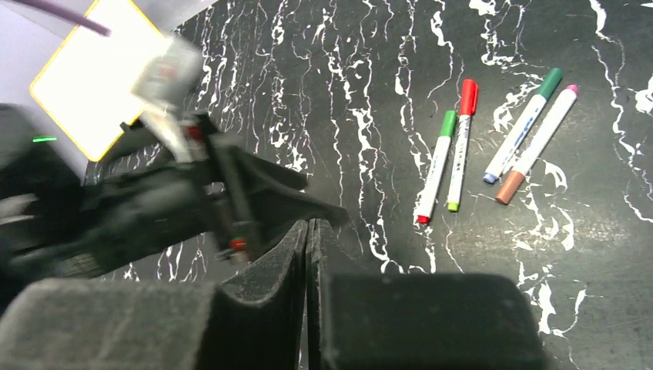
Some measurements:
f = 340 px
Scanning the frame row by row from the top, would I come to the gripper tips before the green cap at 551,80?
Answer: Nope.
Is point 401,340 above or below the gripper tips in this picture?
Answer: Below.
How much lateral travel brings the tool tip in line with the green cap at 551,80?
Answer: Right 22.2 centimetres.
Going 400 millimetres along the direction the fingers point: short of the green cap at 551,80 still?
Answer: Nope.
